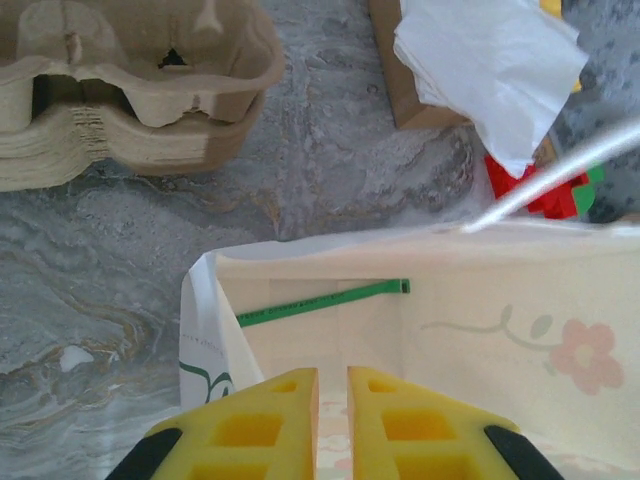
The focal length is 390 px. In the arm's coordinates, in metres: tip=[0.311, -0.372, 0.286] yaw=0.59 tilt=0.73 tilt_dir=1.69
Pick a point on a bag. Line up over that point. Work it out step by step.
Bag: pixel (516, 324)
Going straight down, the gripper lands at: (216, 336)
Error right in the image ≈ 0.178 m
Error up in the image ≈ 0.011 m
Image right, in the arm's axes = (cos(yaw), sin(yaw)) = (cos(0.59), sin(0.59)) = (0.831, 0.556)
Image up, in the arm's axes = (-sin(yaw), cos(yaw)) = (-0.556, 0.831)
Move = error right · image right + error up · image up = 0.178 · (0.831, 0.556) + 0.011 · (-0.556, 0.831) = (0.142, 0.108) m
Target = tip + move = (0.311, -0.372) + (0.142, 0.108) = (0.453, -0.264) m
Length of the move = √(0.142² + 0.108²) = 0.178 m
Already lined up (within 0.02 m)? 0.178 ≥ 0.02, so no
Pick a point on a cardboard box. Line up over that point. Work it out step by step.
Cardboard box: pixel (412, 114)
Going straight down, the gripper lands at: (216, 336)
Error right in the image ≈ 0.181 m
Error up in the image ≈ 0.220 m
Image right, in the arm's axes = (cos(yaw), sin(yaw)) = (cos(0.59), sin(0.59)) = (0.831, 0.556)
Image up, in the arm's axes = (-sin(yaw), cos(yaw)) = (-0.556, 0.831)
Move = error right · image right + error up · image up = 0.181 · (0.831, 0.556) + 0.220 · (-0.556, 0.831) = (0.028, 0.283) m
Target = tip + move = (0.311, -0.372) + (0.028, 0.283) = (0.339, -0.089) m
Length of the move = √(0.028² + 0.283²) = 0.284 m
Already lined up (within 0.02 m)? 0.284 ≥ 0.02, so no
